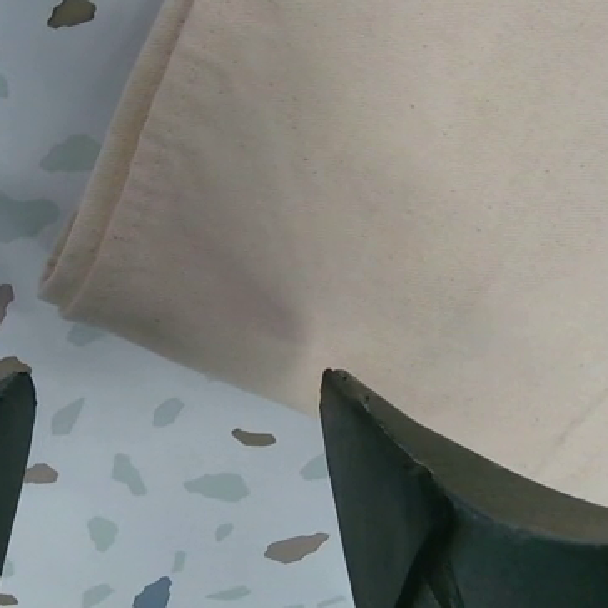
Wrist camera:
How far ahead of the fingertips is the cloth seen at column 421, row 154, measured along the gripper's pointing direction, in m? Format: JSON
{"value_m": 0.048}
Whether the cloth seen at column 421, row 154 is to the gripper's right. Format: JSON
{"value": true}
